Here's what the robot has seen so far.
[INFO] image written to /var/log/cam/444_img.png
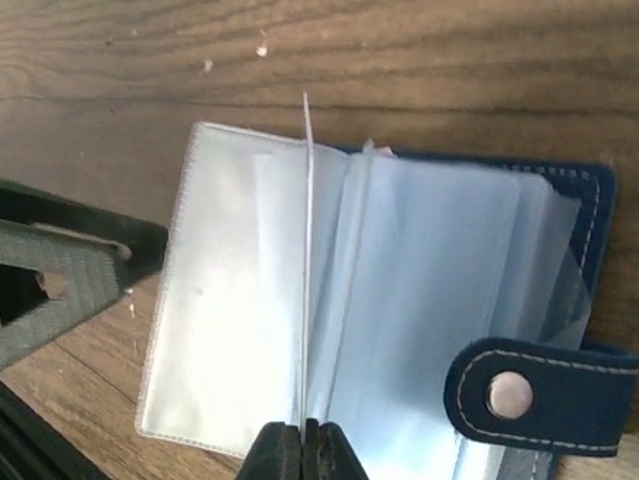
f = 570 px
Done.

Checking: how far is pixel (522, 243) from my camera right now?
0.135 m
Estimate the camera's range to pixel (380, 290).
0.146 m
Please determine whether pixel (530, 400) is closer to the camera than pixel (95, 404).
yes
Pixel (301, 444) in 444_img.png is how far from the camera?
0.085 m
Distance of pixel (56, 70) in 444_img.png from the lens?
0.339 m
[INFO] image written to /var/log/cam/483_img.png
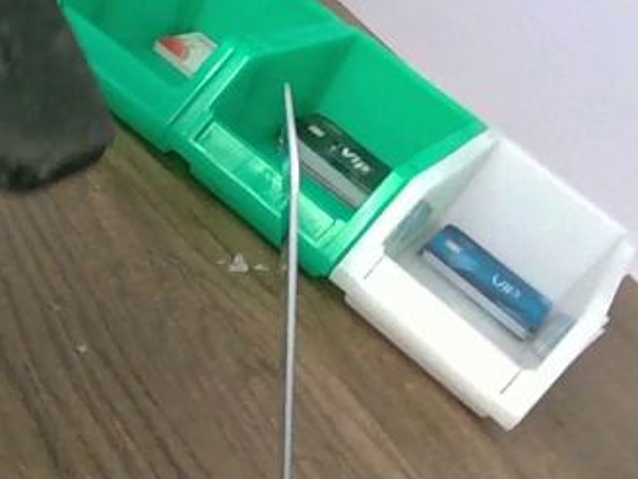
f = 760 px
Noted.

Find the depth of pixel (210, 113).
0.423 m
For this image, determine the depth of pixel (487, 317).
0.488 m
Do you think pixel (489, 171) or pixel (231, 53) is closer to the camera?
pixel (231, 53)
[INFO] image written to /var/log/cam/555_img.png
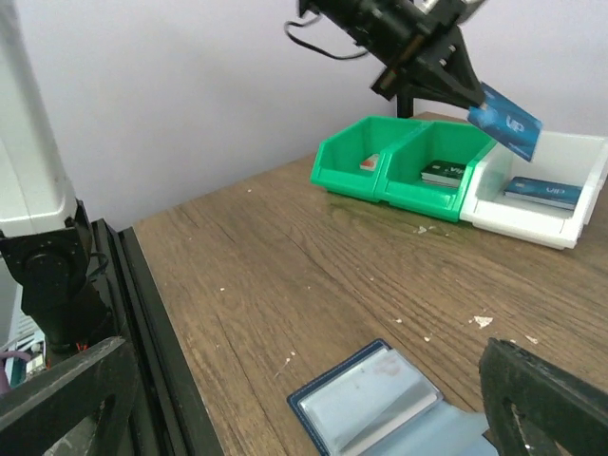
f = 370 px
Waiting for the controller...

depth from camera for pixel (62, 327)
0.377 m
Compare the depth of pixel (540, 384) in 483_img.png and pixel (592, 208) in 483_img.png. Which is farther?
pixel (592, 208) in 483_img.png
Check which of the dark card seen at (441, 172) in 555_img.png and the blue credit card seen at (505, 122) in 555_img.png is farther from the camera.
the dark card
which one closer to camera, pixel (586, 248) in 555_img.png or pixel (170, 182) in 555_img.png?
pixel (586, 248) in 555_img.png
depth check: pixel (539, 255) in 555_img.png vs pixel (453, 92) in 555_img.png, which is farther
pixel (539, 255) in 555_img.png
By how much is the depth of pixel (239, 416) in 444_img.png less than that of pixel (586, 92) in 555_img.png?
0.439 m
